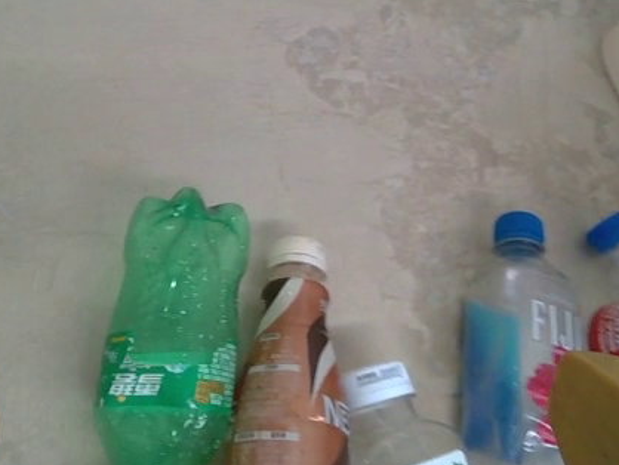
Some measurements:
<question>Consider the Fiji bottle at [514, 338]. Is the green bottle at [171, 353] to its right or its left in the image?
Options: right | left</question>
<answer>left</answer>
<question>Would a 10 centimeters advance along the gripper axis move the fingertips beyond the level of the Fiji bottle at [514, 338]?
Options: No | Yes</question>
<answer>No</answer>
